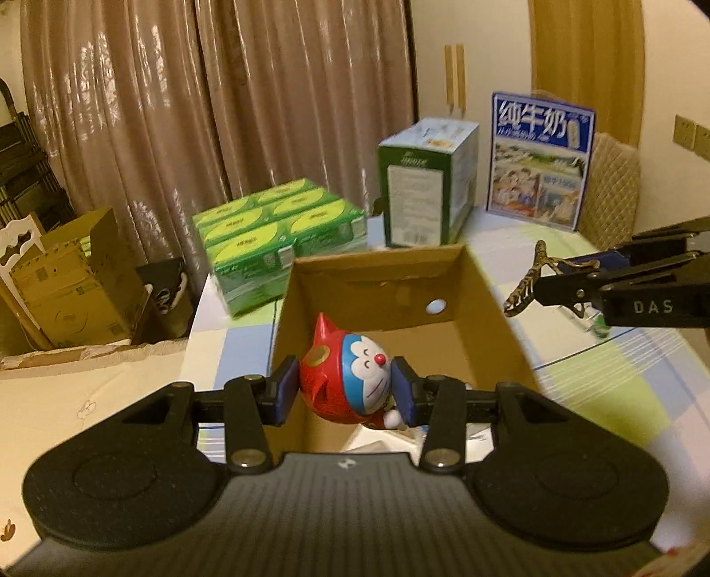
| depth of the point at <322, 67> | 1.180 metres. |
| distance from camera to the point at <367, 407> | 0.133 metres. |
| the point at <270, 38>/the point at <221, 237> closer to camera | The point at <221, 237>. |
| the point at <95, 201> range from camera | 1.282 metres. |
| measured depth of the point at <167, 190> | 1.376 metres. |
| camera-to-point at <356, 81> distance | 1.199 metres. |
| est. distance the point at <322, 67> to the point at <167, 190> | 0.908 metres. |
